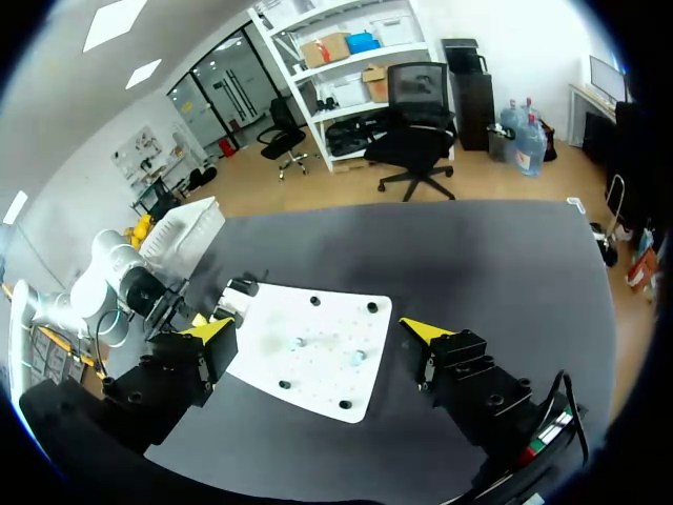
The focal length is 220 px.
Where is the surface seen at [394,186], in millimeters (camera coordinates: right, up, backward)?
(541, 448, -1608)

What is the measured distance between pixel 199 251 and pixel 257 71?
12.691 feet

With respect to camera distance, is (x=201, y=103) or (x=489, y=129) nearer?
(x=489, y=129)

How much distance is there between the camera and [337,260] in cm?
34.7

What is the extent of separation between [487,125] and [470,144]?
26.4cm

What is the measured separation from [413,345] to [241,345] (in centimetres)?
28.9

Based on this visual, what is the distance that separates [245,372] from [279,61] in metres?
1.965

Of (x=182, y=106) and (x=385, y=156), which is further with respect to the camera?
(x=182, y=106)

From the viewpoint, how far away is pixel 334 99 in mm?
1589

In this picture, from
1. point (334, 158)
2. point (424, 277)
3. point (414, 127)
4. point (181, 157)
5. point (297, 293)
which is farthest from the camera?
point (181, 157)

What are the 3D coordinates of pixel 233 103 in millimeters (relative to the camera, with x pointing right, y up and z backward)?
(-1746, 2746, -3424)

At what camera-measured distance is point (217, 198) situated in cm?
287.5

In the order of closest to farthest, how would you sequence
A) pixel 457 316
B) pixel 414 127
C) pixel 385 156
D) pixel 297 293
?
pixel 457 316 → pixel 297 293 → pixel 385 156 → pixel 414 127

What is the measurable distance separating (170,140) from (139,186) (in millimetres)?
1250

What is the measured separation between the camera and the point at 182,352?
2.36 inches

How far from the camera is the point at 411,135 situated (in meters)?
1.265

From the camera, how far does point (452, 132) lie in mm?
1186

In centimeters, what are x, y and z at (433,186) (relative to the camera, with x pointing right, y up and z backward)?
(73.9, 39.5, -133.9)

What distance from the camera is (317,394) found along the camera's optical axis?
0.215 metres

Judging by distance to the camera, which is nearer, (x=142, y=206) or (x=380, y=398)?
(x=380, y=398)

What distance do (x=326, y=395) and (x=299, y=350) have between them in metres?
0.070

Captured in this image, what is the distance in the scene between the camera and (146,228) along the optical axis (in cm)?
227.1

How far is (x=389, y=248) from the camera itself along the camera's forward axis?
12.69 inches
